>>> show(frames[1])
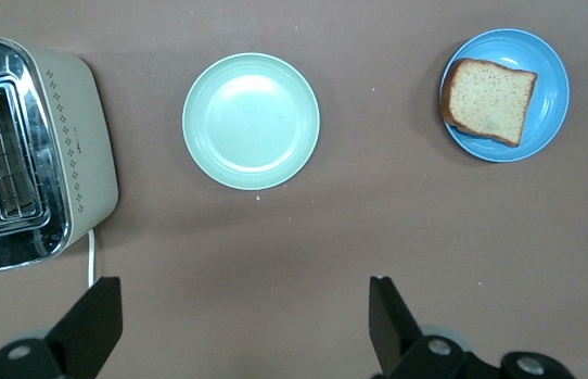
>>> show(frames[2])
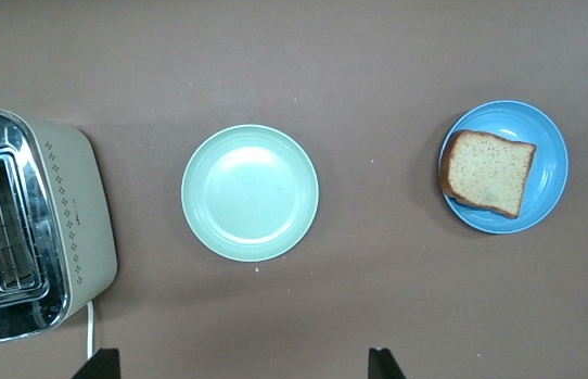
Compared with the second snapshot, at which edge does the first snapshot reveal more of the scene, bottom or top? Bottom
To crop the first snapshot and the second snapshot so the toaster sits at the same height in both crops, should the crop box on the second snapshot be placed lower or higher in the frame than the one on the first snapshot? Lower
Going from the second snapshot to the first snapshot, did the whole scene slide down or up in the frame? Up
